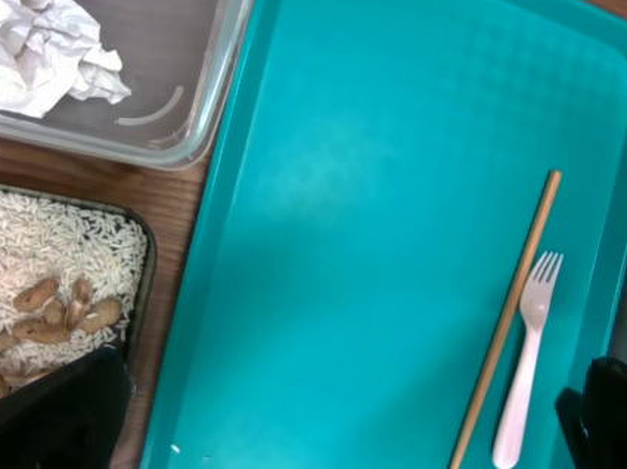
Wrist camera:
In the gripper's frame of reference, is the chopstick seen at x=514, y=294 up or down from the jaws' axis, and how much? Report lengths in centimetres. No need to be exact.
down: 13 centimeters

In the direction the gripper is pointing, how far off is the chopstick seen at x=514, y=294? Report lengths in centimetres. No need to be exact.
21 centimeters

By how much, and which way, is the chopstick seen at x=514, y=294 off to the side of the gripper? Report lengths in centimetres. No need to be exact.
right: 11 centimeters

